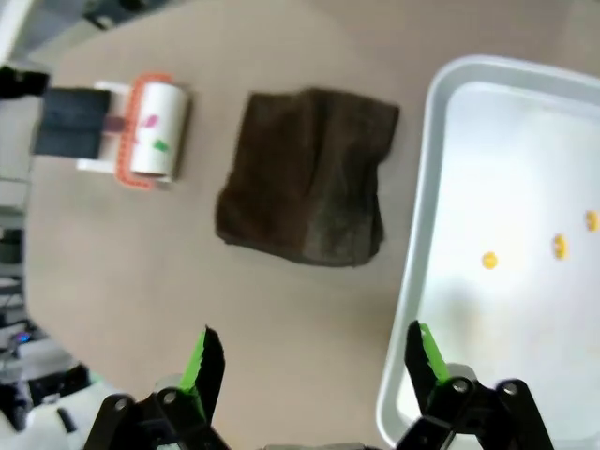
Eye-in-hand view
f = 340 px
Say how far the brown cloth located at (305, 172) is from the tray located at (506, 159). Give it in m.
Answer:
Close to 0.182m.
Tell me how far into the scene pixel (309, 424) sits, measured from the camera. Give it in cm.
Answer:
Pixel (309, 424) sits about 32.2cm away.
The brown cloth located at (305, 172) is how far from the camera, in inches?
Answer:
Around 12.1in.
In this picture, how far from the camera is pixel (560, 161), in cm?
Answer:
Looks like 23.3cm.
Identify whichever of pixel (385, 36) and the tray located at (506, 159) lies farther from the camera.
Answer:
Farther: pixel (385, 36)
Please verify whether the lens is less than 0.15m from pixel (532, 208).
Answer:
nope
